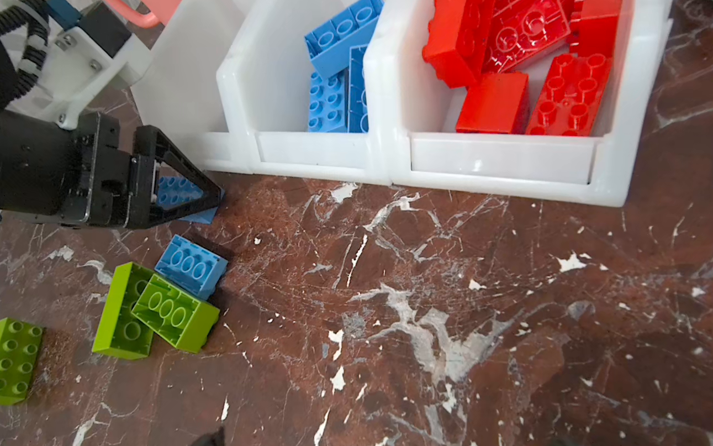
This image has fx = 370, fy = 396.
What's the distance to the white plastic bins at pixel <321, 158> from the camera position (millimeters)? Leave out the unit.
248
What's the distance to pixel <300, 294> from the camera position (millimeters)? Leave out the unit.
256
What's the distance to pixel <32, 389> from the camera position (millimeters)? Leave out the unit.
345
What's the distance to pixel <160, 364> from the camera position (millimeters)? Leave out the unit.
288
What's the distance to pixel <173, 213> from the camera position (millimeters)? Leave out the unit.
287
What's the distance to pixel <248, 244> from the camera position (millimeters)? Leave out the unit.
300
